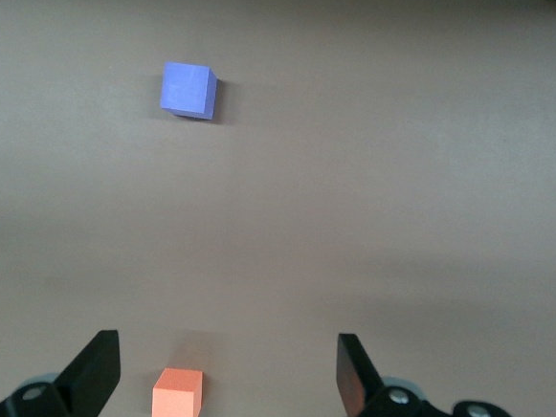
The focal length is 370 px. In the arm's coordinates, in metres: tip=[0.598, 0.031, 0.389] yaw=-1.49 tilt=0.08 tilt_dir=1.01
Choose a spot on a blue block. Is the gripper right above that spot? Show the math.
Blue block: pixel (189, 84)
Where the gripper would land: (263, 227)
Offset right in the picture ~ -0.093 m
Offset up in the picture ~ 0.195 m
Picture right, in the arm's axes = (cos(yaw), sin(yaw)) = (cos(-1.49), sin(-1.49)) = (0.081, -0.997)
Picture up, in the arm's axes = (-sin(yaw), cos(yaw)) = (0.997, 0.081)
Move = offset right * picture right + offset up * picture up = -0.093 * (0.081, -0.997) + 0.195 * (0.997, 0.081) = (0.187, 0.109) m
New position = tip + move = (0.598, 0.031) + (0.187, 0.109) = (0.785, 0.140) m
Length of the move = sqrt(0.187**2 + 0.109**2) = 0.216 m
Lined up (within 0.02 m)? 0.216 >= 0.02, so no
